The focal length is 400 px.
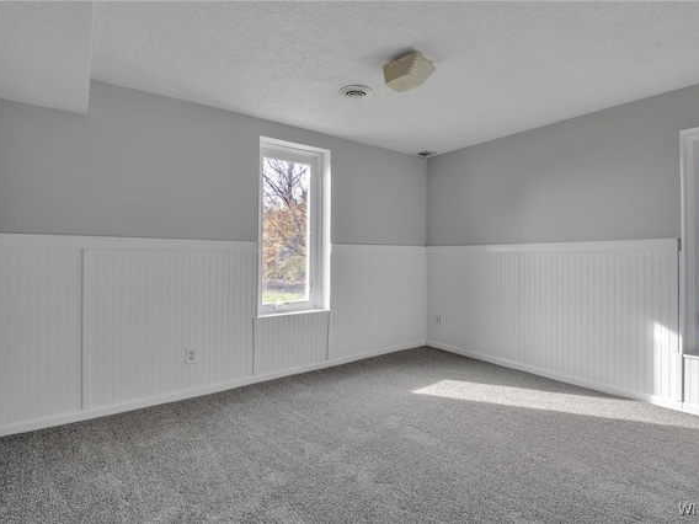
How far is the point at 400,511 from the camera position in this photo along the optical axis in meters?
1.72

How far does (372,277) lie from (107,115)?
2.76 meters

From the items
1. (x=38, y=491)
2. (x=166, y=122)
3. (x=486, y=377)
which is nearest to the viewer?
(x=38, y=491)

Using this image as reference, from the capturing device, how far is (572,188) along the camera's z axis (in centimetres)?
349

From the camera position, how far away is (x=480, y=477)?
6.50 feet

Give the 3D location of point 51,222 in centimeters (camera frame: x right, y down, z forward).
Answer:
(-195, -26, 265)

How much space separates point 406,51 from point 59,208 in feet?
8.05

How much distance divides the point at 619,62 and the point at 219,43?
96.3 inches

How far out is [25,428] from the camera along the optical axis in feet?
8.24

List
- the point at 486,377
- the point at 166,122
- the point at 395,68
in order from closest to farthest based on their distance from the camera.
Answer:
the point at 395,68 < the point at 166,122 < the point at 486,377

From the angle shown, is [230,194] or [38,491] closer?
[38,491]

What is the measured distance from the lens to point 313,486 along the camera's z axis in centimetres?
191

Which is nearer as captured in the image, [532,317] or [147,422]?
[147,422]

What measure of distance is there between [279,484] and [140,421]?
4.19ft

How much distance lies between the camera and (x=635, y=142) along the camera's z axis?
3073mm

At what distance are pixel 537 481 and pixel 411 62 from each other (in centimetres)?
237

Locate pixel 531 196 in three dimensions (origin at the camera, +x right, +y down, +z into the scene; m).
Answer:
(1.76, -0.64, 3.81)

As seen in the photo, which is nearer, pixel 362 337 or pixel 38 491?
pixel 38 491

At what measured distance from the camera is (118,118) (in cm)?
288

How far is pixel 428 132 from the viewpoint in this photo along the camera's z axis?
3.88 meters

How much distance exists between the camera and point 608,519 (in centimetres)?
166

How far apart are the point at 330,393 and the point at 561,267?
2.32m

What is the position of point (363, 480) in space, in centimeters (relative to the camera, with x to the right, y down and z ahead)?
(7, 108, 196)
